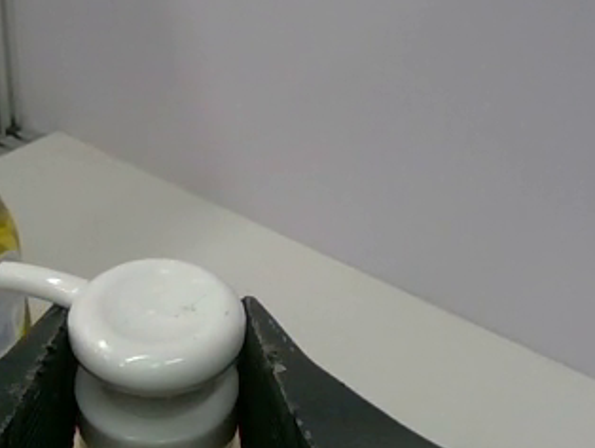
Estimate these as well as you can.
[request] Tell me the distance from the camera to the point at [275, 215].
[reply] 79.5 centimetres
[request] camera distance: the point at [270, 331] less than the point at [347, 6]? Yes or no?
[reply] Yes
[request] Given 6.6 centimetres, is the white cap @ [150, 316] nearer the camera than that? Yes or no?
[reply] No
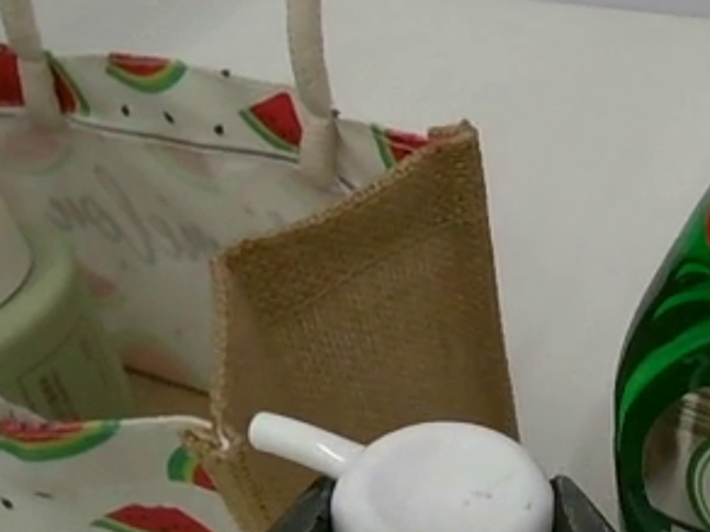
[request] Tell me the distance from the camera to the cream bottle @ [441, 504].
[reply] 12.6 centimetres
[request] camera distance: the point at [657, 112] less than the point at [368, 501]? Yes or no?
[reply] No
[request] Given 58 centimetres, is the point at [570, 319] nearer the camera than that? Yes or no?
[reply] Yes
